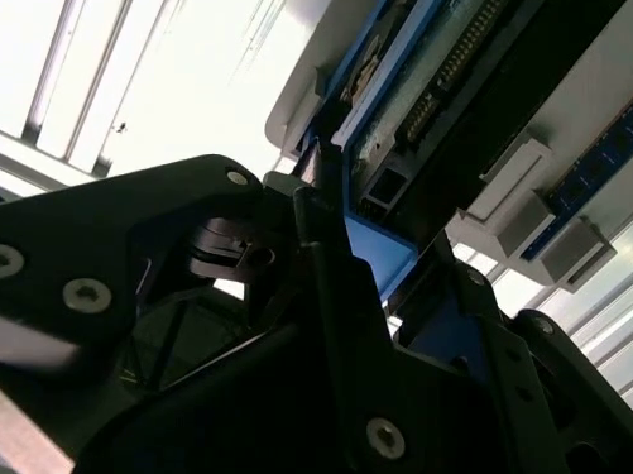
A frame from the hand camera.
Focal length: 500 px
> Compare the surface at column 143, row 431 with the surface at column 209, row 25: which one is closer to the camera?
the surface at column 143, row 431
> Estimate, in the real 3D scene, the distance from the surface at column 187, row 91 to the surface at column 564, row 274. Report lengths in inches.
9.2 inches
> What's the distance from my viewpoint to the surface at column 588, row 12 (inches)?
3.7 inches
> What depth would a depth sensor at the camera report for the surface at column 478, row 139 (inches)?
4.4 inches
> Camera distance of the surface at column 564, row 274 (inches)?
11.1 inches
